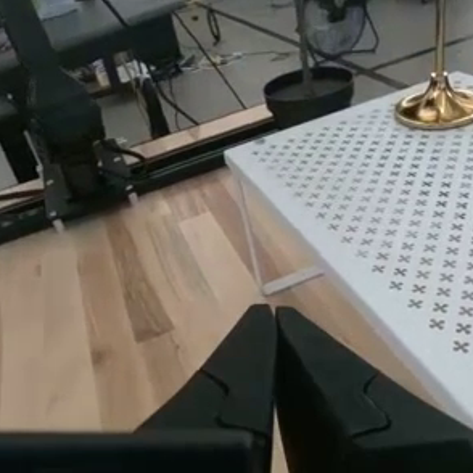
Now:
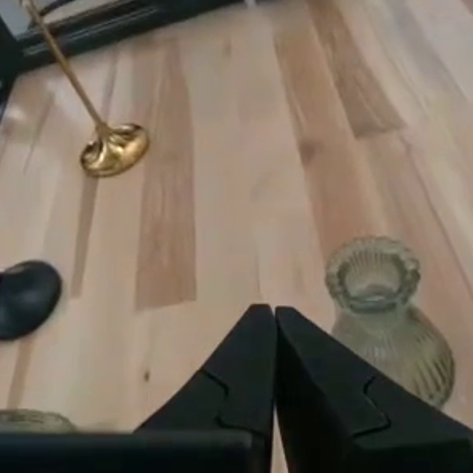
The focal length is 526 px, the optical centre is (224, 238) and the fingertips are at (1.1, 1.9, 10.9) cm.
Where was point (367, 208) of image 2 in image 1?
[144, 406]
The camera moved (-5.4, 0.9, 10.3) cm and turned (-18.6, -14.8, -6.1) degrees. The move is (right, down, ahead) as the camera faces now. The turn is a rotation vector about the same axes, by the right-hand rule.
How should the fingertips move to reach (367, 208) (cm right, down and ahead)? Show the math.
In image 1: (144, 406)
Lens distortion: small
Without the rotation = (144, 406) rotated by (18.6, 14.8, 6.1) degrees = (275, 227)
Shift in x = 275 - 367 = -92 px
Pixels from centre = 275 - 224 = 51 px
Depth = (focal length * move right - pixels from centre * move ahead) / shift = (526 * (-5.4) - 51 * 10.3) / (-92) = (-2840.4 - 525.3) / (-92) = -3365.7 / (-92) = 36.6 cm
Right of the camera = (x - centre x) * depth / focal length = (367 - 224) * 36.6 / 526 = 10.0 cm
Down from the camera = (y - centre y) * depth / focal length = (208 - 238) * 36.6 / 526 = -2.1 cm
Offset = (right, down, depth) - fingertips = (10.0, -2.1, 36.6) - (1.1, 1.9, 10.9) = (8.9, -4.0, 25.7) cm
Would closing now pinch that exact spot? no
